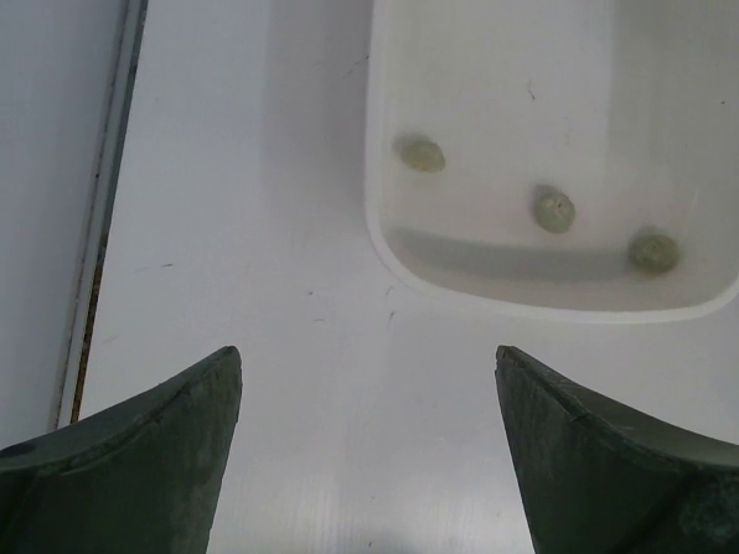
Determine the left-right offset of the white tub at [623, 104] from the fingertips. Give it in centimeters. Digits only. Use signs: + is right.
21.3
